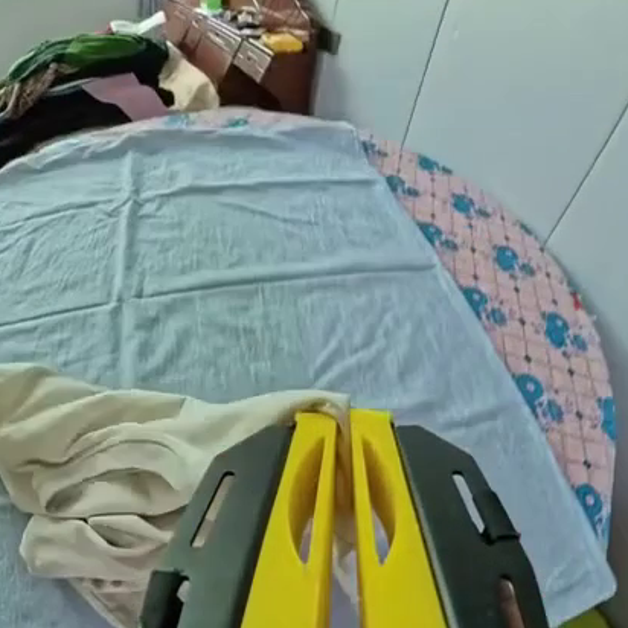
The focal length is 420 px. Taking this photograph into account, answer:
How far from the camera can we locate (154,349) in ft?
2.080

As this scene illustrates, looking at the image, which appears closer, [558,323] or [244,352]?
[244,352]

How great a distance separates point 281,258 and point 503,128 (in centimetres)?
72.4

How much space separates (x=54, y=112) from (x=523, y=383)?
220.6cm

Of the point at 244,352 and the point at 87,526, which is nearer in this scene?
the point at 87,526

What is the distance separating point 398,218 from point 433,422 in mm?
515

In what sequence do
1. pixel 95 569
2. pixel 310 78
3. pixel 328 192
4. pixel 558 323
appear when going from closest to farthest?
pixel 95 569 → pixel 558 323 → pixel 328 192 → pixel 310 78

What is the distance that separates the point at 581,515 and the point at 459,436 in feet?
0.748

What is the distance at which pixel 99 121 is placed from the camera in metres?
1.767

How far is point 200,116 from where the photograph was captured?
1.173 metres

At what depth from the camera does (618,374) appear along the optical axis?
871 mm

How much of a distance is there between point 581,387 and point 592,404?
0.038 m

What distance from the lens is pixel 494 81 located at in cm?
102.7

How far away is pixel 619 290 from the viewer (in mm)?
842

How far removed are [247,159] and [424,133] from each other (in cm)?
60.2

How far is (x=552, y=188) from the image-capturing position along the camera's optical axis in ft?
3.144

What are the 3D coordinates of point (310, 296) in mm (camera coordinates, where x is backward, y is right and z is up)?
(-747, -7, 31)

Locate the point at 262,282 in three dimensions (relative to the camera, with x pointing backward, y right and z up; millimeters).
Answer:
(-757, -89, 57)

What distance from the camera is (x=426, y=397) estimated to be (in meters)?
0.624

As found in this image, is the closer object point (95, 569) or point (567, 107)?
point (95, 569)

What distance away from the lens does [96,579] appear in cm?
37.8

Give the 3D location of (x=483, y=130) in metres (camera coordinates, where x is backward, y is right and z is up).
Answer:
(-1.105, 0.451, 0.532)

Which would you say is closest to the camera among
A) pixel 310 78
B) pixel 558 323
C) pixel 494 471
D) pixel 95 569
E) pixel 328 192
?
pixel 95 569
